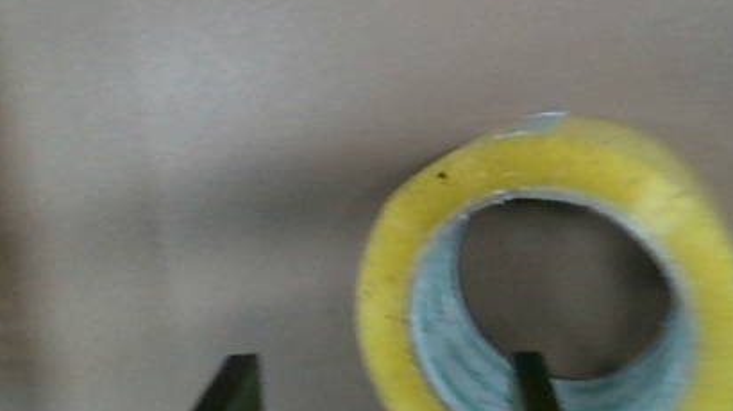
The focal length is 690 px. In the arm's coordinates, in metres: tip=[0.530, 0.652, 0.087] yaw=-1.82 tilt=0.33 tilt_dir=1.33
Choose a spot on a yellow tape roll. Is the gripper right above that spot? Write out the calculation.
Yellow tape roll: pixel (680, 399)
Going straight down, the gripper lands at: (476, 272)
Gap right in the picture ≈ 0.067 m
Gap up in the picture ≈ -0.016 m
Picture right, in the arm's axes = (cos(yaw), sin(yaw)) = (cos(-1.82), sin(-1.82)) = (-0.247, -0.969)
Picture up, in the arm's axes = (-sin(yaw), cos(yaw)) = (0.969, -0.247)
Move = gap right × picture right + gap up × picture up = 0.067 × (-0.247, -0.969) + (-0.016) × (0.969, -0.247) = (-0.032, -0.061) m
Goal = tip + move = (0.530, 0.652) + (-0.032, -0.061) = (0.498, 0.591) m
Length of the move = √((-0.032)² + (-0.061)²) = 0.069 m
Lined up (within 0.02 m)? 0.069 ≥ 0.02, so no
